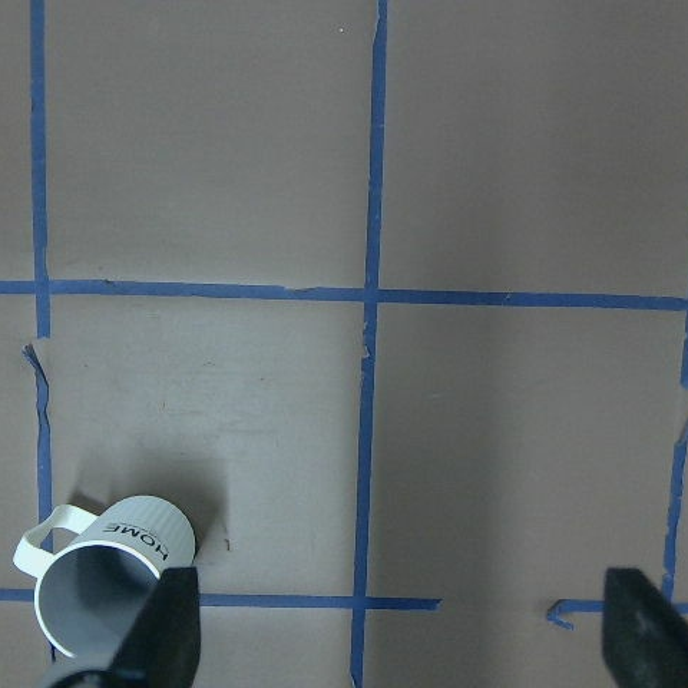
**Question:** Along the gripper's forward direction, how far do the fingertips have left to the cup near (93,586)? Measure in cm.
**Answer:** 29.9

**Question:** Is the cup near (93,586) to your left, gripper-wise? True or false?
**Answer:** True

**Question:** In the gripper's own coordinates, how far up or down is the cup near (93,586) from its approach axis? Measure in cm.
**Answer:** 14.6 down

